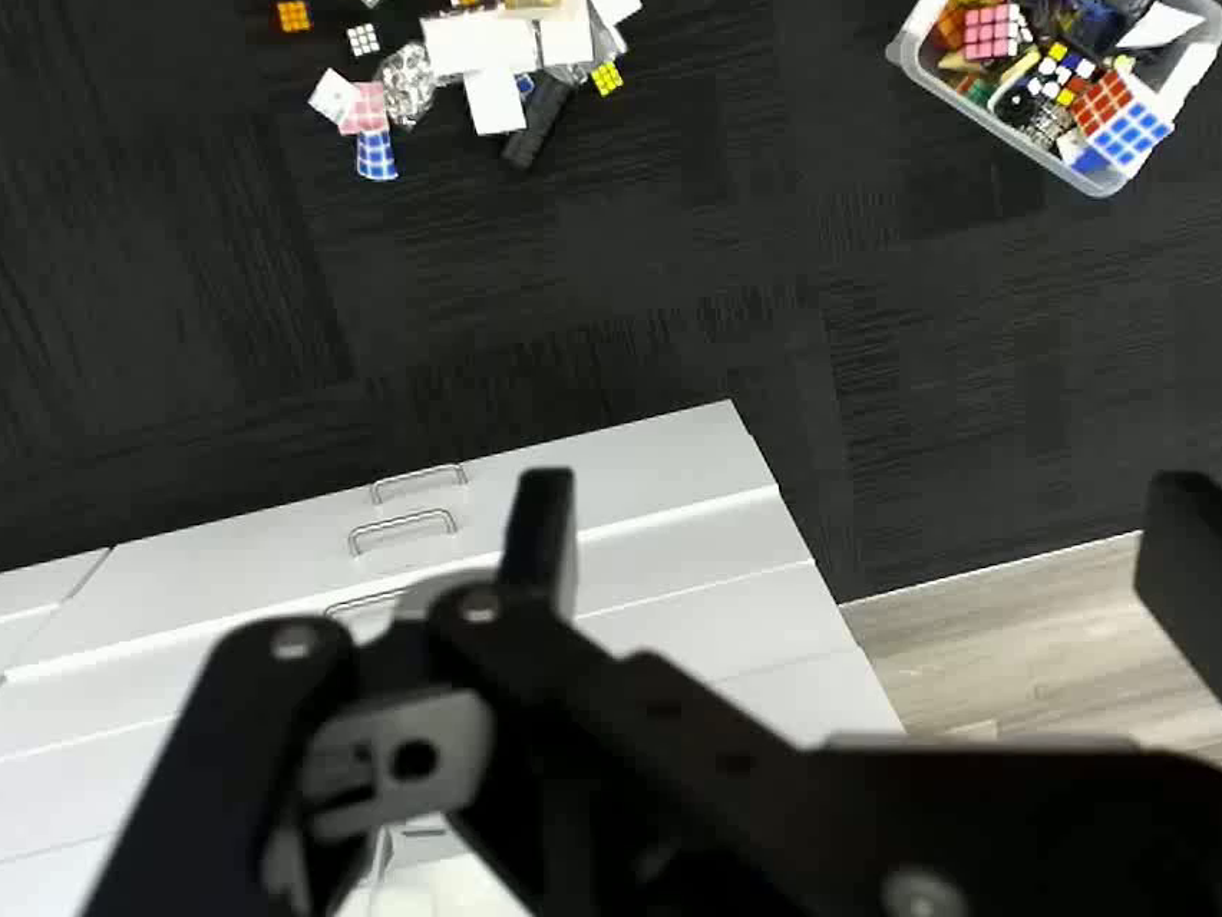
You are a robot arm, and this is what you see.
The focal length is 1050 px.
Prompt: width of the cube located at (1126, 129)? Round it.
Response: 0.1 m

Prompt: what is distance of the cube located at (1126, 129) to the camera
Round it.
Response: 1.3 m

